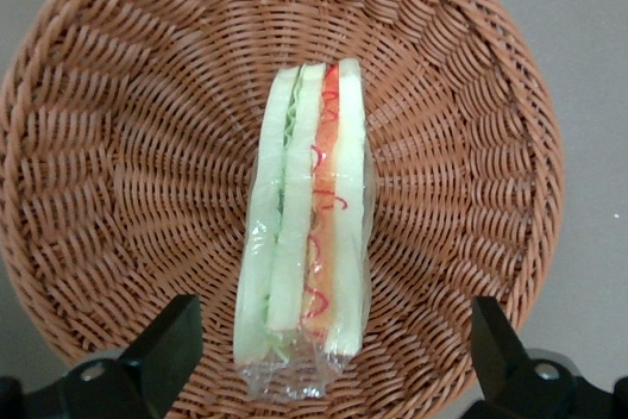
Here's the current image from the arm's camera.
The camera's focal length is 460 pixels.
Would you say the sandwich at (306,219) is left or right of the gripper?
Answer:
Left
Is the basket at (468,102) positioned to the left or right of the gripper in this frame?
Answer:
Right
gripper cam: up or down to line up with the sandwich at (306,219)?
Answer:
Up
I'd like to know the vertical offset, gripper frame, from my fingers' line to the basket at (468,102).
Answer:
Up: 64mm
If the hand keeps moving straight where it points, how far until the fingertips are level with the basket at (468,102)?
Answer:
116mm
Please estimate how far the sandwich at (306,219) lies ahead of the gripper tips along its pointing axis.
Answer:
28mm
